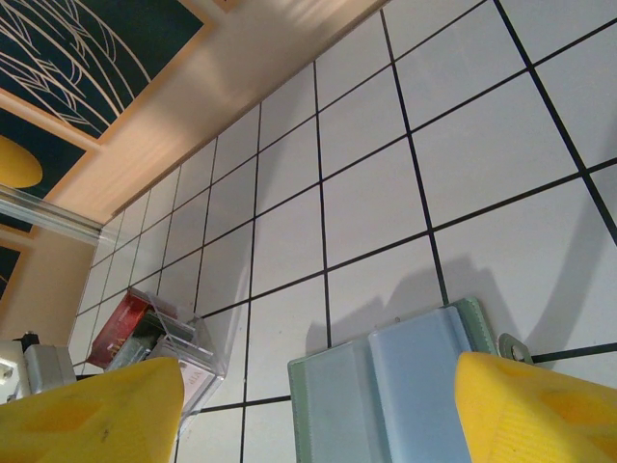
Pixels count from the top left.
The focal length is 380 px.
camera to the surface at (259, 19) distance pls
0.481 metres.
Which one is closer up, the surface at (411, 178) or the surface at (108, 235)?
The surface at (411, 178).
does the surface at (568, 196) sit closer to the lens than the surface at (226, 66) does
Yes.
Let me check the distance from the surface at (108, 235) to the surface at (127, 42).
0.406 metres.
Camera distance of the surface at (127, 42)?
0.509 metres.
What distance separates the surface at (476, 374) from the camera?
0.081 metres.
What's the as-the-crow-flies distance from the surface at (411, 178) to the surface at (568, 196)?
0.114 metres.
